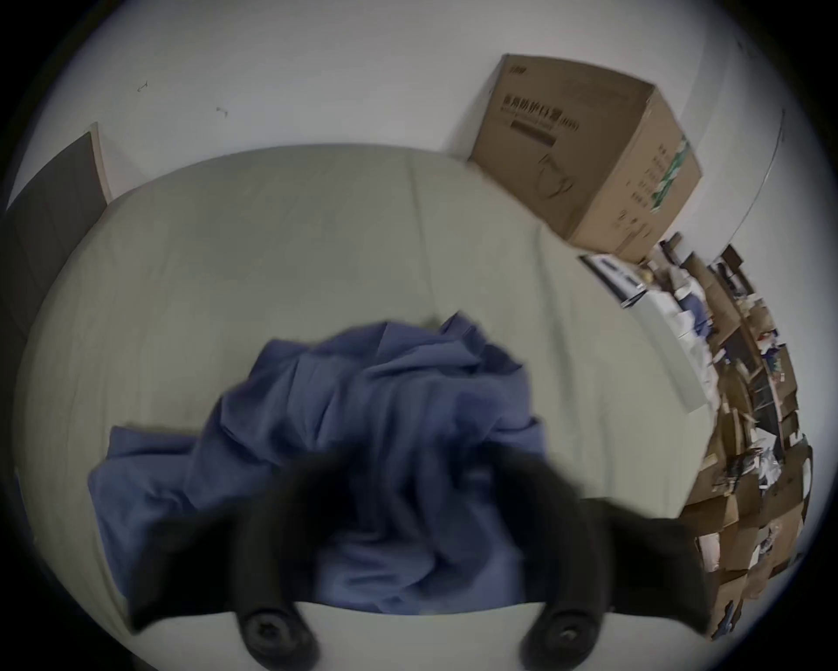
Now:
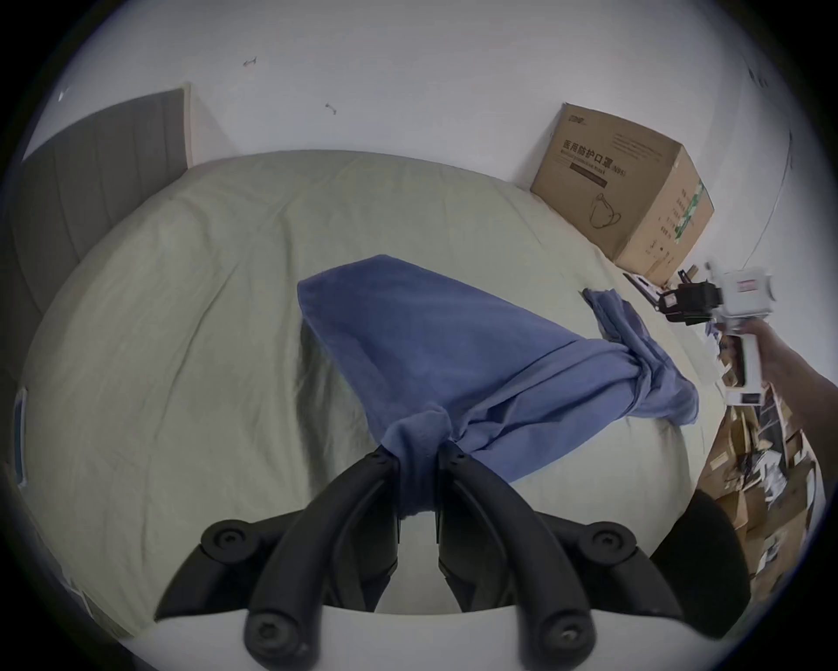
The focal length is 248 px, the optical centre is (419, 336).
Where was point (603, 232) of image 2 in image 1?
[552, 203]
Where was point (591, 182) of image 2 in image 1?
[536, 142]
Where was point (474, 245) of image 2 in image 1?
[272, 279]
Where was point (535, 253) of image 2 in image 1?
[392, 261]
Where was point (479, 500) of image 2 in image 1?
on the gripper
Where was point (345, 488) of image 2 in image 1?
on the gripper
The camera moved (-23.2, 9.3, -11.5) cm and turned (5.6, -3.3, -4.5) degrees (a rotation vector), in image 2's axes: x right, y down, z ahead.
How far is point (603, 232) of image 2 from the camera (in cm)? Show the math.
In image 1: (552, 203)
Lens distortion: too large to triangulate
Depth ≈ 65.5 cm
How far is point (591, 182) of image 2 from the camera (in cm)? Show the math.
In image 1: (536, 142)
Lens distortion: too large to triangulate
Depth ≈ 65.7 cm
